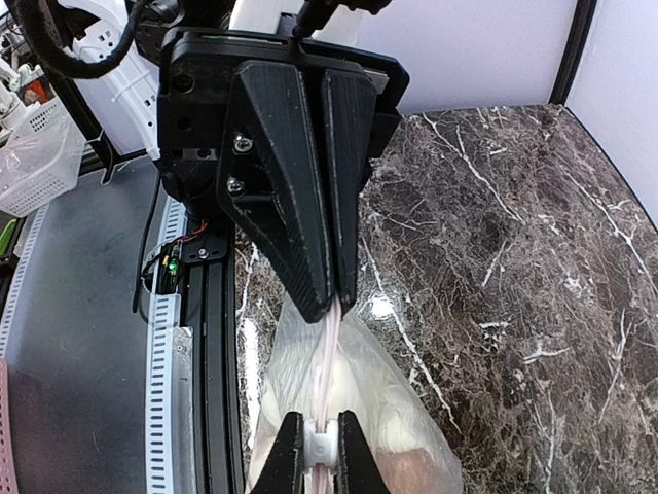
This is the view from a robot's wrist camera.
true distance the spot at pixel <454, 208> to the spot at pixel <574, 126>: 15.4 inches
depth of the spot at pixel <31, 179>: 20.9 inches
shallower of the spot at pixel <454, 208> and the spot at pixel <574, 126>: the spot at pixel <454, 208>
measured distance the spot at pixel <121, 268> to the spot at pixel <111, 313>: 3.1 inches
depth to the spot at pixel <166, 83>: 4.3 inches
the spot at pixel <121, 268> depth (from camera): 19.6 inches
viewer distance to the spot at pixel <111, 313>: 17.9 inches
lens-to-spot at pixel <424, 278> distance: 17.1 inches
